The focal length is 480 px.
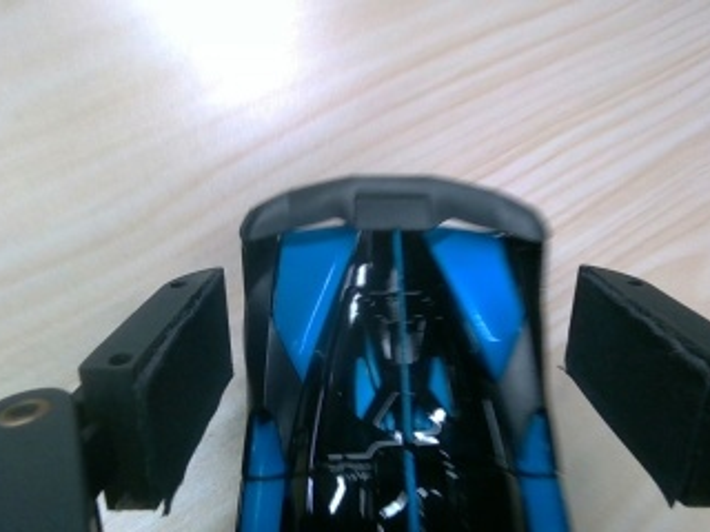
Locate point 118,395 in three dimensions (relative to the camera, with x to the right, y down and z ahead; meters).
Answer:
(-0.032, 0.017, 0.064)

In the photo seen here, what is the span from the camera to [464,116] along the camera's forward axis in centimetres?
17.1

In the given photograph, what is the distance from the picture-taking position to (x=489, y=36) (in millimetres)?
191

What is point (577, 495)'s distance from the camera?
11.6 centimetres

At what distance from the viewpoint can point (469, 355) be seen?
79mm

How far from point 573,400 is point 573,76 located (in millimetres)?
124

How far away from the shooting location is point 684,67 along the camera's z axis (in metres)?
0.19

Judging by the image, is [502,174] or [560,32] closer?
[502,174]

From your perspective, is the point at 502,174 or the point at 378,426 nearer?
the point at 378,426

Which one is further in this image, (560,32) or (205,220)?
(560,32)

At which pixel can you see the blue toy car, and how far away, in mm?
(393, 366), 79 mm

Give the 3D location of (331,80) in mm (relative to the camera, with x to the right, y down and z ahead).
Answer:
(-9, -68, 176)

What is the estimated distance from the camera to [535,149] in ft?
0.54

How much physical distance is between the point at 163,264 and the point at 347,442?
87mm

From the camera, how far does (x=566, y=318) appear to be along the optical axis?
0.14m

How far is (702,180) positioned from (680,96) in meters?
0.04

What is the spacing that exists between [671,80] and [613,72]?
0.072 feet

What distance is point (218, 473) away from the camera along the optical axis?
0.12m
